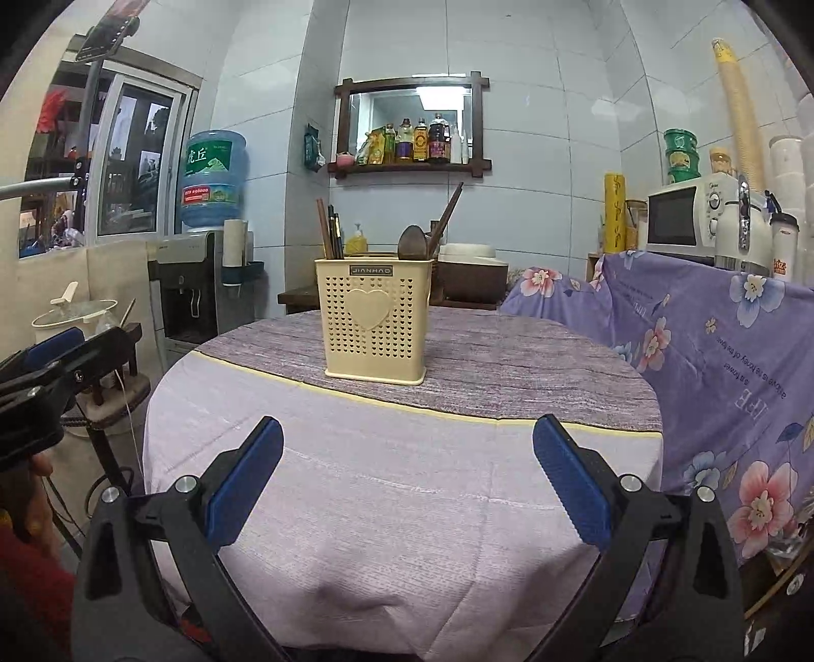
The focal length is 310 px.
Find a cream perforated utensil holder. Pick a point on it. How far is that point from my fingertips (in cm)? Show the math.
Where the fingertips would meet: pixel (410, 414), depth: about 12.9 cm
Cream perforated utensil holder: pixel (374, 302), depth: about 36.8 cm
Ahead = object depth - fingertip depth = 36.8 - 12.9 = 23.9 cm
Right of the fingertips: about -4.1 cm
Down from the fingertips: about -6.7 cm
Total distance = sqrt(ahead^2 + right^2 + down^2) = sqrt(23.9^2 + (-4.1)^2 + (-6.7)^2) = 25.2 cm
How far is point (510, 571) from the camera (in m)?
0.13
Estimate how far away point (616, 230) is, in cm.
103.9
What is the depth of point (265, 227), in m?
1.12
